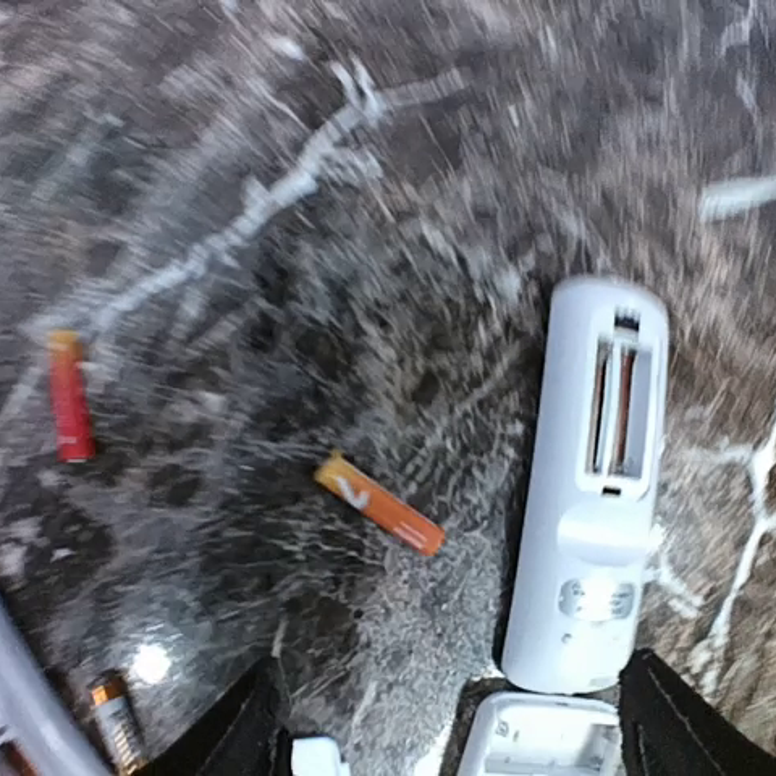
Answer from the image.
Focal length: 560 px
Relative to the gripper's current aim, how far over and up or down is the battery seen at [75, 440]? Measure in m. 0.118 metres left, 0.013 metres up
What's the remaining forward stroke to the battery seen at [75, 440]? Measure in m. approximately 0.065 metres
